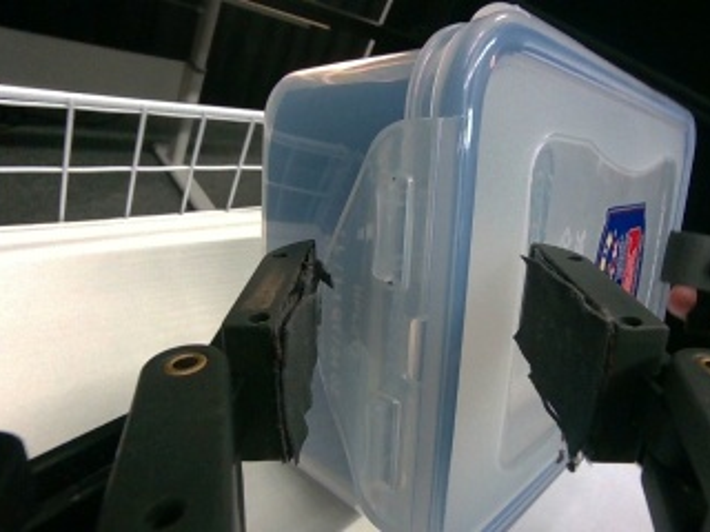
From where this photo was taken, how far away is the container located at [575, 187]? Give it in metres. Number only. 0.162
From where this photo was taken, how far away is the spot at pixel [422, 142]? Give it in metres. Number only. 0.093
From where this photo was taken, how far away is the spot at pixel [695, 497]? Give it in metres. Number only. 0.061
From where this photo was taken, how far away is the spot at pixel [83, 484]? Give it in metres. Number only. 0.063
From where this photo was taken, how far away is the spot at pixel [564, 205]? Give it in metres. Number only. 0.158
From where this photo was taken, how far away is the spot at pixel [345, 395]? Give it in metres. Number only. 0.133
